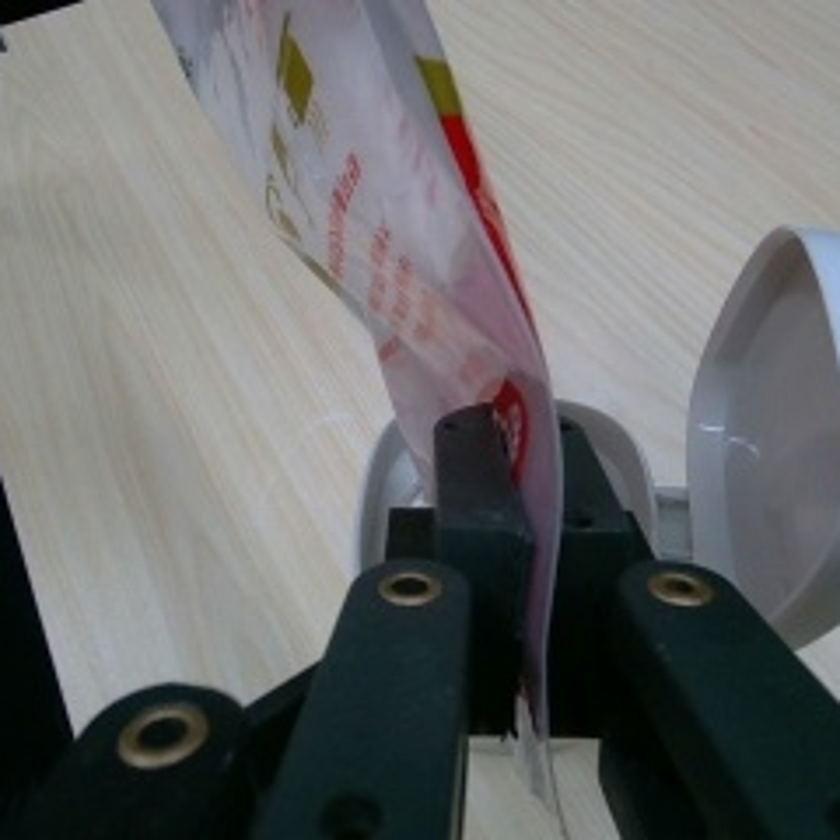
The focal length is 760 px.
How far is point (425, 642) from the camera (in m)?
0.065
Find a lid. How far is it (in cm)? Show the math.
Position in the image: (806, 446)
Endpoints: (806, 232), (806, 642)
Size in the image = 642 − 232 = 410 px
Actual size ≈ 7.2 cm
Distance from the camera = focal length × actual size / size in the image = 760 × 7.2 / 410 = 13.3 cm
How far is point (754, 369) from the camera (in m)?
0.167
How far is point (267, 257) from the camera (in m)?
0.390
